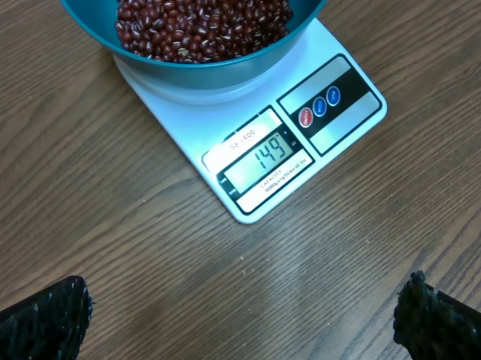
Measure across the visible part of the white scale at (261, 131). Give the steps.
Real span ≈ 15.0 cm
Opposite edges: (178, 145), (326, 30)
Span in pixels = √((326 - 178)² + (145 - 30)²) = 187 px
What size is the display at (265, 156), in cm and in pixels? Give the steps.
Real span ≈ 5.1 cm
Opposite edges: (231, 182), (285, 142)
Span in pixels = √((285 - 231)² + (182 - 142)²) = 67 px
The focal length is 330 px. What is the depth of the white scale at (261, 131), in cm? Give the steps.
Depth = focal length × real span / span in pixels = 330 × 15.0 / 187 = 26.5 cm
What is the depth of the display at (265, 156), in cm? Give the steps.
Depth = focal length × real span / span in pixels = 330 × 5.1 / 67 = 25.1 cm
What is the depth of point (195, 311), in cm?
23.8
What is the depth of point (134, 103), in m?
0.270
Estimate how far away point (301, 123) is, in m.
0.250
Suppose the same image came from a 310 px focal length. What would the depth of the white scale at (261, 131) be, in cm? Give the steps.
Depth = focal length × real span / span in pixels = 310 × 15.0 / 187 = 24.9 cm
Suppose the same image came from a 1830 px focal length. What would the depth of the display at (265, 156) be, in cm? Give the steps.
Depth = focal length × real span / span in pixels = 1830 × 5.1 / 67 = 139.3 cm
